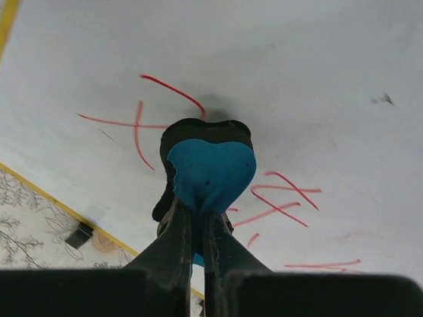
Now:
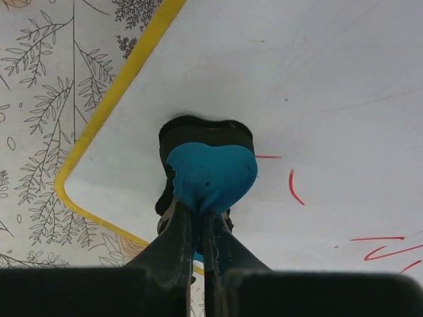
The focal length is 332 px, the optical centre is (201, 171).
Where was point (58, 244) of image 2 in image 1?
[10, 205]
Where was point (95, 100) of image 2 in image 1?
hidden
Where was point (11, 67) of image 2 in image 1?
out of view
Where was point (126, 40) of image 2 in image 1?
hidden
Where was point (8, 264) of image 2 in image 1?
out of view
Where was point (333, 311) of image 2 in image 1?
on the gripper
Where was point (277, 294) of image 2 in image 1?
on the gripper
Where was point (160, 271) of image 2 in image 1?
on the gripper
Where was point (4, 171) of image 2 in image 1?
out of view
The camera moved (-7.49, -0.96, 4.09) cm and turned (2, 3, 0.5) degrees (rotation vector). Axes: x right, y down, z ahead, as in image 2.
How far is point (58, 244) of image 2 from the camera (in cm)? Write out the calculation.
In image 1: (10, 205)
Lens distortion: small
Corrected for the turn = (10, 205) rotated by (-2, -3, -0.5) degrees = (-14, 220)
Parallax in x = -14 - 58 = -72 px
Pixels from centre = -14 - 201 = -215 px
Depth = (focal length * move right - pixels from centre * move ahead) / parallax = (332 * (-7.49) - (-215) * 4.09) / (-72) = (-2486.68 - (-879.35)) / (-72) = -1607.33 / (-72) = 22.3 cm
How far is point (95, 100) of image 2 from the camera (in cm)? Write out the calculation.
In image 1: hidden, so can't triangulate
Depth: about 21.6 cm
